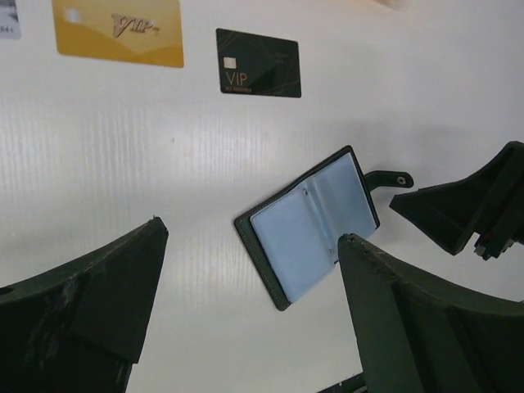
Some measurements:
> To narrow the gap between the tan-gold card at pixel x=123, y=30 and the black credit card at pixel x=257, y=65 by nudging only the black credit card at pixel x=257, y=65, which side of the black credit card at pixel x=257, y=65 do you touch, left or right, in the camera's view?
Right.
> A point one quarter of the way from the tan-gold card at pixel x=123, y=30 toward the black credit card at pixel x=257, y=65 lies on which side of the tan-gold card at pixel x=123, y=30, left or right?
Right.
